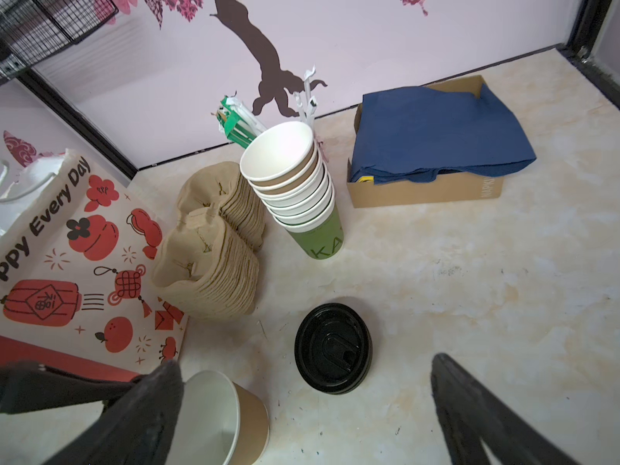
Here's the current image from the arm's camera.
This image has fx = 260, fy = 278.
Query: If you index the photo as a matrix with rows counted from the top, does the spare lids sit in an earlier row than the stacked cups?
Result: no
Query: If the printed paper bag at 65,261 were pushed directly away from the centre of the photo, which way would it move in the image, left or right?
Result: left
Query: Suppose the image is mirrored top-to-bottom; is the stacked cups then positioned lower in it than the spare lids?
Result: yes
